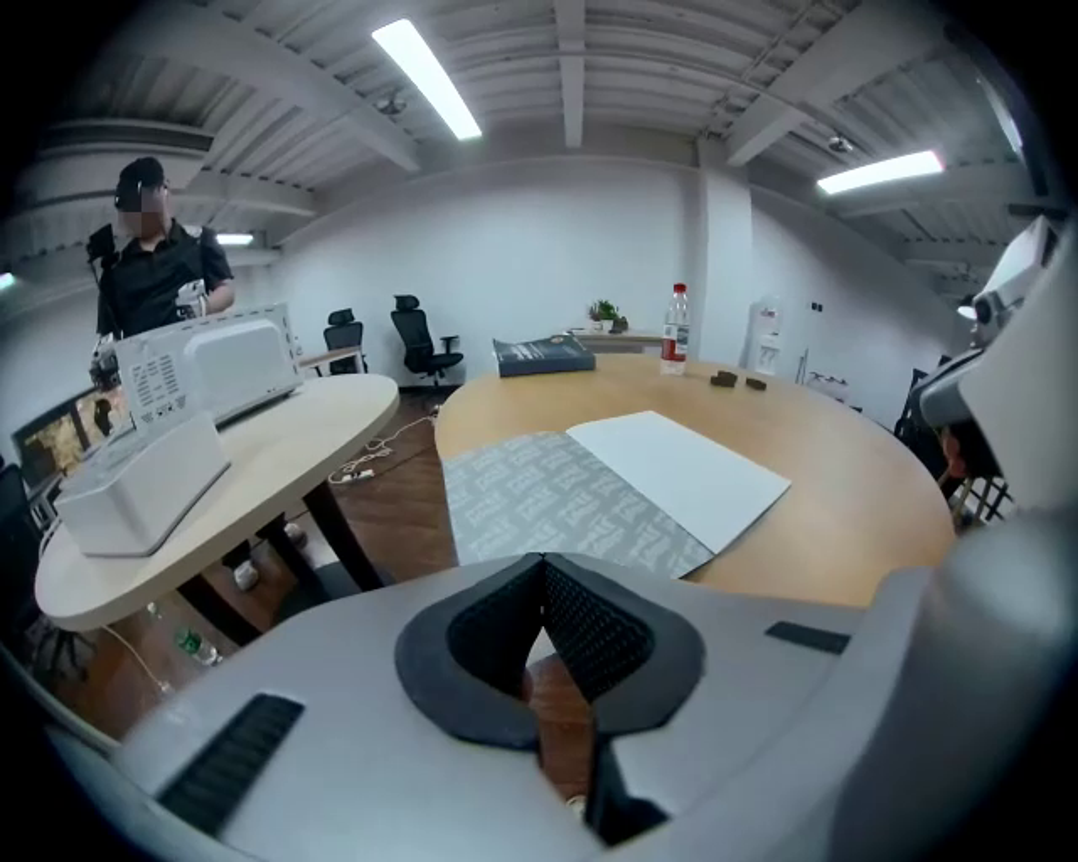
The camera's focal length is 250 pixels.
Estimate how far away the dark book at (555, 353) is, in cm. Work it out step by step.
Real size: about 24.4 cm
Edges: (498, 359), (589, 351)
Size in pixels = sqrt((589 - 498)^2 + (359 - 351)^2) = 91 px
Depth = focal length * real size / size in pixels = 250 * 24.4 / 91 = 67.0 cm
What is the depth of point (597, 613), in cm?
7.0
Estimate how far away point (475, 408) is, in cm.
41.3
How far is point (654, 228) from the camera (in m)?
2.129
